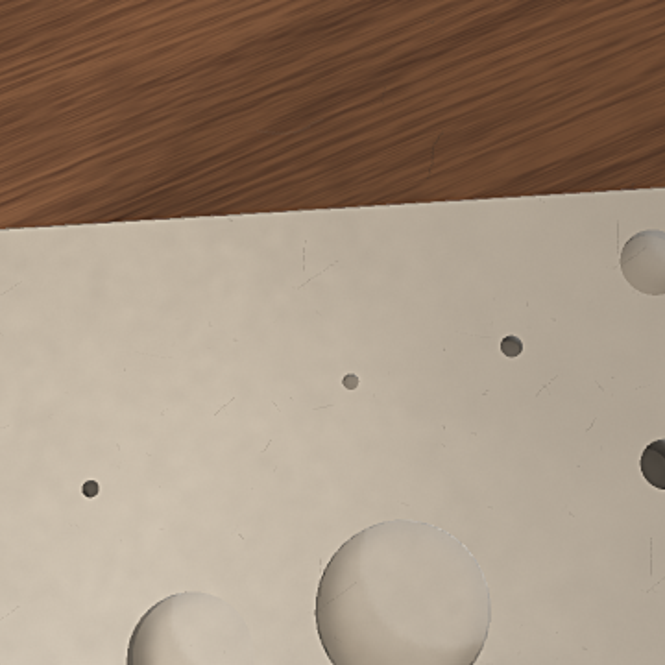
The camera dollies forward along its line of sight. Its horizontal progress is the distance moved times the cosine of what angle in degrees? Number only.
78
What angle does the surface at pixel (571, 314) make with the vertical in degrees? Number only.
90
